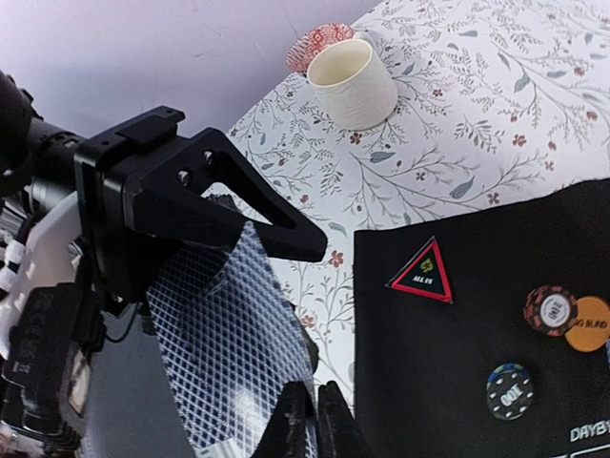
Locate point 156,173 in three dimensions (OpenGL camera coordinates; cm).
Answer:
(-5.4, 1.9, -10.7)

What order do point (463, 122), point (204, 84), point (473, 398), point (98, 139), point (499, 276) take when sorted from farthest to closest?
point (204, 84) > point (463, 122) > point (499, 276) > point (473, 398) > point (98, 139)

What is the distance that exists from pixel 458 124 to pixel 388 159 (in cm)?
9.8

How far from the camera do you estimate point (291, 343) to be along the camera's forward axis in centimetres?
9.6

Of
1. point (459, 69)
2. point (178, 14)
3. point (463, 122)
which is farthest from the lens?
point (178, 14)

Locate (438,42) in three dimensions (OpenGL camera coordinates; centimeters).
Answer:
(19.7, 27.6, -40.6)

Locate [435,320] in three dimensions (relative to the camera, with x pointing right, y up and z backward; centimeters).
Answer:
(12.0, -8.7, -28.1)

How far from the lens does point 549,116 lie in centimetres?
28.6

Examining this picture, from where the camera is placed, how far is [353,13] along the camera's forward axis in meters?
0.570

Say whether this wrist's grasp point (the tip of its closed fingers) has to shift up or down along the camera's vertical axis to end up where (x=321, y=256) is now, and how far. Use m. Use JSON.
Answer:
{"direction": "up", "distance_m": 0.040}

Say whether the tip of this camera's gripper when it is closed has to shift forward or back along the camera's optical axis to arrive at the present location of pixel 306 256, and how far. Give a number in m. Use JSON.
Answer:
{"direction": "forward", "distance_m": 0.037}

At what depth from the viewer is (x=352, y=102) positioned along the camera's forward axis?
1.211 feet

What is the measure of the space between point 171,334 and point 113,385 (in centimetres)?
53.3

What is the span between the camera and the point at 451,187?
324mm

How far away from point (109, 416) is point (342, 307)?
0.513 m

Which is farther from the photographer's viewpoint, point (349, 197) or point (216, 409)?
point (349, 197)

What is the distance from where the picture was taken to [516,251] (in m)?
0.263

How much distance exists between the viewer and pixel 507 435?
20.4 cm

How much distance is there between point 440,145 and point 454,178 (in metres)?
0.048

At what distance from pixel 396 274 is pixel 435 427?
0.156 m

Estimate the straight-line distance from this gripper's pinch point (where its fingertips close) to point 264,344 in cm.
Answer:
2.5

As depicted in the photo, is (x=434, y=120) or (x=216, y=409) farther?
(x=434, y=120)

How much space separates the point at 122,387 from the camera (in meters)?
0.471

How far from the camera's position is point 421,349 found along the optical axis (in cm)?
27.5

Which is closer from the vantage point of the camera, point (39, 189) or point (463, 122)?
point (39, 189)

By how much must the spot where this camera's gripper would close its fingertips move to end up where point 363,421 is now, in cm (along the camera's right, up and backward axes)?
(5.2, -13.1, -17.3)

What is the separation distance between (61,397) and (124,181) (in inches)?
2.85
